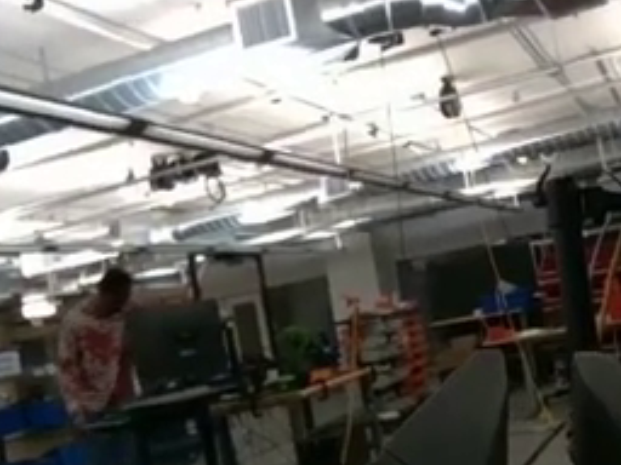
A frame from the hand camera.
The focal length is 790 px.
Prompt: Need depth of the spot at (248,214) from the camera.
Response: I'd say 5.64 m.

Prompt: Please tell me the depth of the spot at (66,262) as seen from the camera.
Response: Depth: 5.85 m.

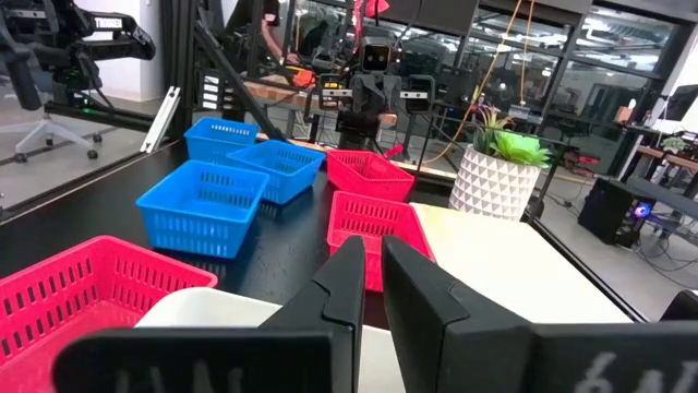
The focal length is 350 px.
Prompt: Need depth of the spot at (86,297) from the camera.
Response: I'd say 0.28 m.

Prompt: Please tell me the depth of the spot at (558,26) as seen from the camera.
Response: Depth: 3.96 m.

